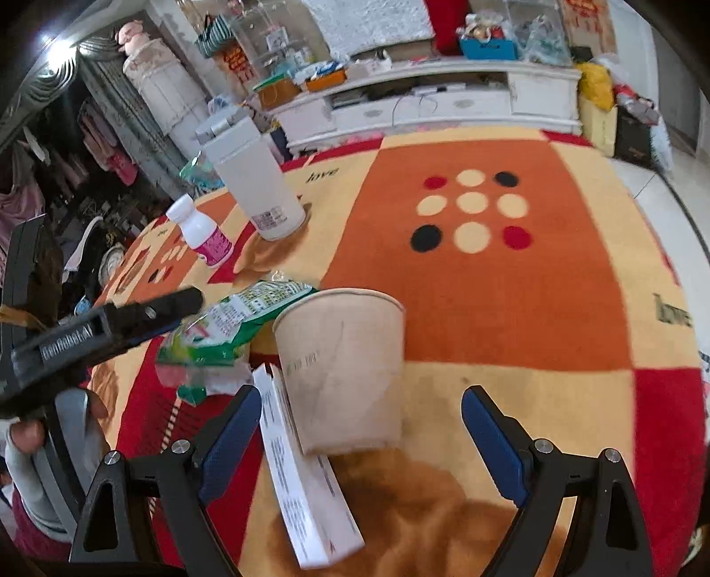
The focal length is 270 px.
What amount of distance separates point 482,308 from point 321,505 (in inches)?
6.32

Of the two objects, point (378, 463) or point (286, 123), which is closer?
point (378, 463)

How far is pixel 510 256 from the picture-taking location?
191 millimetres

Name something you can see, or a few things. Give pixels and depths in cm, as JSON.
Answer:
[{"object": "overturned tan paper cup", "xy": [346, 368], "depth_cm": 13.7}, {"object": "white carton", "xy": [306, 479], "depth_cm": 12.2}]

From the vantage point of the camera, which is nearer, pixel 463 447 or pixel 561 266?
pixel 463 447

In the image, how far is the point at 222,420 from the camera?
0.085 metres

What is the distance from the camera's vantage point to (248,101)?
151.6 centimetres

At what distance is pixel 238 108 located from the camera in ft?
0.654

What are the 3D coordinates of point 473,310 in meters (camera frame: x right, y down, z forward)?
(0.081, -0.003, 0.180)

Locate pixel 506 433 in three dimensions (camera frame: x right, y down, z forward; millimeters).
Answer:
(50, 39, 76)

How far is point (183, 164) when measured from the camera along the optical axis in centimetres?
180.6

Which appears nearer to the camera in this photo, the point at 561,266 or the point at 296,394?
the point at 296,394

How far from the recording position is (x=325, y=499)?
12.4 centimetres

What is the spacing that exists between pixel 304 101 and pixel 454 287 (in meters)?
1.757

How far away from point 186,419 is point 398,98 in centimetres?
169.9

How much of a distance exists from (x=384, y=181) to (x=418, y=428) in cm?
28.1

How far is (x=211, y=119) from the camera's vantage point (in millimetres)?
200

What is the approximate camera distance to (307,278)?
0.849 ft
